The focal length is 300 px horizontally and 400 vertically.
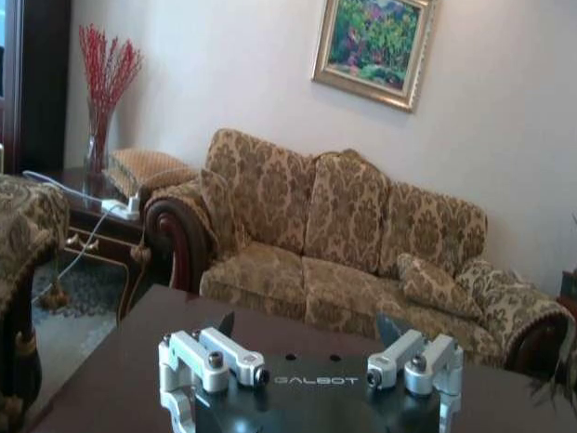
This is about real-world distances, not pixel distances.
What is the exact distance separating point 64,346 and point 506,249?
3.065 meters

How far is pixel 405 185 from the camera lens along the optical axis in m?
2.160

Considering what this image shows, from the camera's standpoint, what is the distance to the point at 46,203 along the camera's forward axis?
3.418 feet

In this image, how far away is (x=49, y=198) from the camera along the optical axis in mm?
1057

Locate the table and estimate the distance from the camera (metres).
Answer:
(101,384), 0.659 metres

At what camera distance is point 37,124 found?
204.2 centimetres

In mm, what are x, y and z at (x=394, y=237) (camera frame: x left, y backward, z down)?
(-739, -2096, 109)

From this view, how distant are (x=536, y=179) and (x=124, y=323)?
291.8 centimetres

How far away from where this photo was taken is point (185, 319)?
0.967m

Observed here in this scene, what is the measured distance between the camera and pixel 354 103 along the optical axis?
2.315 m

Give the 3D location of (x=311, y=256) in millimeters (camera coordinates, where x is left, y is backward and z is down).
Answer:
(-157, -2028, 203)

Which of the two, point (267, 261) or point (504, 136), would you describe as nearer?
point (267, 261)

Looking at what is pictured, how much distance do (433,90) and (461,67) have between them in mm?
240

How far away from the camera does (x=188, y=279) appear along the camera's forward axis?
4.993ft

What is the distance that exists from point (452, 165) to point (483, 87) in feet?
1.609

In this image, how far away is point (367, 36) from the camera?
2.234m

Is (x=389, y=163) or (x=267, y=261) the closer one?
(x=267, y=261)
